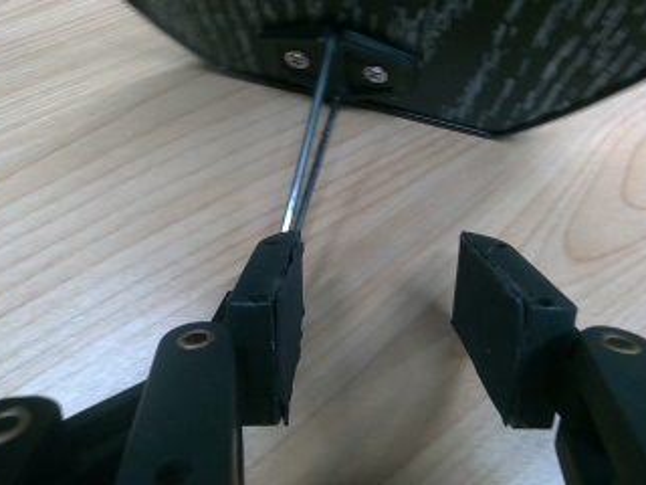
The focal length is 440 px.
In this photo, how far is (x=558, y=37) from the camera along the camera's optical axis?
0.094 m

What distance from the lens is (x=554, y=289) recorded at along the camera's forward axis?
70 millimetres

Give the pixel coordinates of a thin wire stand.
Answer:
(311, 130)

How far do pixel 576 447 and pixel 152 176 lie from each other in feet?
0.403

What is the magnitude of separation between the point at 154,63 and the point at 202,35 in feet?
0.115

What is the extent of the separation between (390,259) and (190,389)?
68 mm

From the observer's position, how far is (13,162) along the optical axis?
0.442 feet

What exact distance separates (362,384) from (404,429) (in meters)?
0.013

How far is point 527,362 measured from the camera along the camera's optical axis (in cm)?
6.9

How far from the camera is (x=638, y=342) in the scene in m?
0.064

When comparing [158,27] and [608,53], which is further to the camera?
[158,27]

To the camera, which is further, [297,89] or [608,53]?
[297,89]

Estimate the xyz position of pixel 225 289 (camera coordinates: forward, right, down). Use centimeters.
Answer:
(11.3, -2.5, 1.2)

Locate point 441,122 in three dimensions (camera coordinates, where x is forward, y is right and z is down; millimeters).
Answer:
(140, 38, -39)

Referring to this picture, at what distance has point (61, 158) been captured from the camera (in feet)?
0.445

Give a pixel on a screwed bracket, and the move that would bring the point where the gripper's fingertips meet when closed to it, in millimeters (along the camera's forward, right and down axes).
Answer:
(338,63), offset (11, -10, -57)

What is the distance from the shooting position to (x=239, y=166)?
0.441 ft

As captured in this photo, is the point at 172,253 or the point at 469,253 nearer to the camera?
the point at 469,253

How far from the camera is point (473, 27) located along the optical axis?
0.100m
